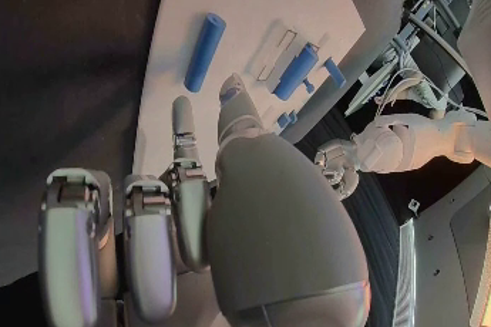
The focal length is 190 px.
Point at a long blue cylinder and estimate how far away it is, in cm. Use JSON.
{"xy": [205, 51], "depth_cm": 12.2}
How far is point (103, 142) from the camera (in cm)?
15.0
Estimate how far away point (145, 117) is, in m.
0.16
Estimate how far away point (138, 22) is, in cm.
9.7
